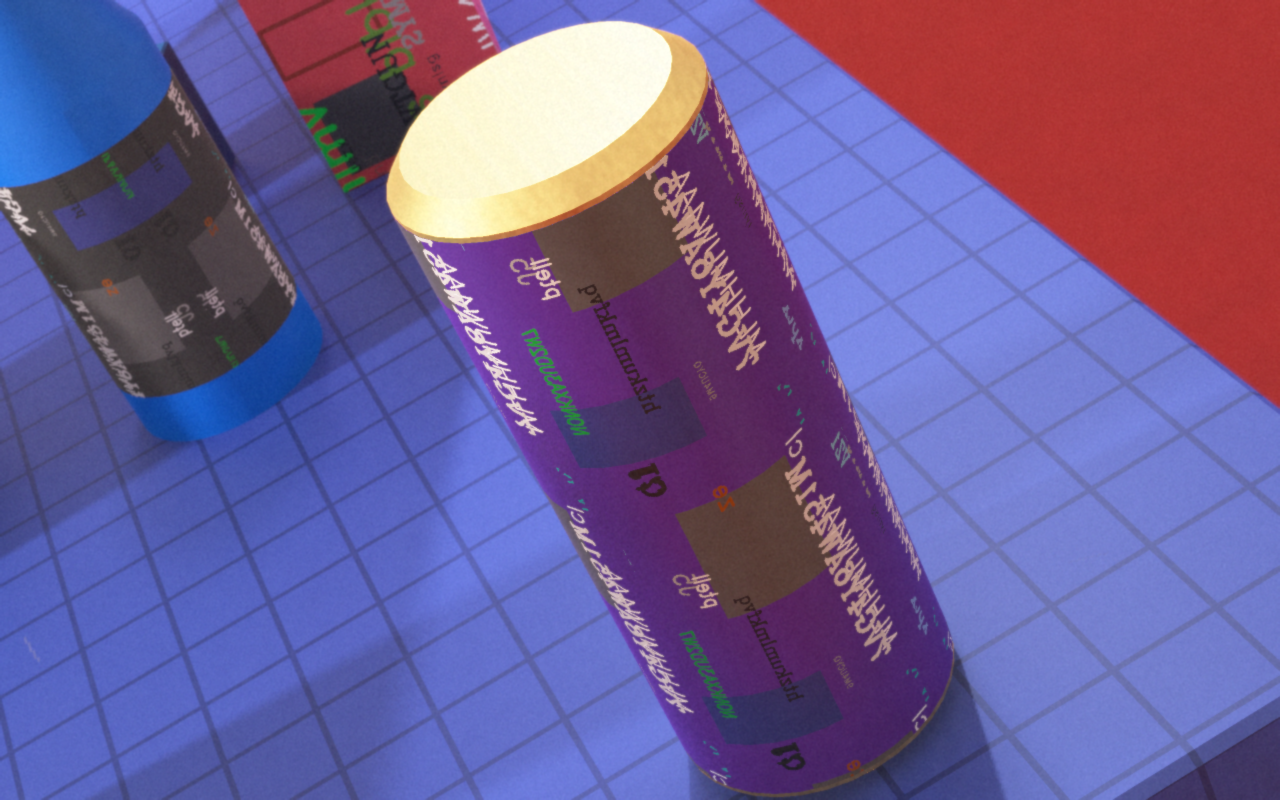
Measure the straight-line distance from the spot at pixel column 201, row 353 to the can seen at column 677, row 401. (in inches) roughly 9.5 in
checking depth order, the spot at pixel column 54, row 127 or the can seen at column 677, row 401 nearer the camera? Looks like the can seen at column 677, row 401.
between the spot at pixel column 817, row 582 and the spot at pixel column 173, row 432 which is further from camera The spot at pixel column 173, row 432 is more distant.
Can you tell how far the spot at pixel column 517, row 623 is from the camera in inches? 19.0 in, roughly.
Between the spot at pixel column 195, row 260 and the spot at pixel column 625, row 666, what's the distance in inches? 6.6 in
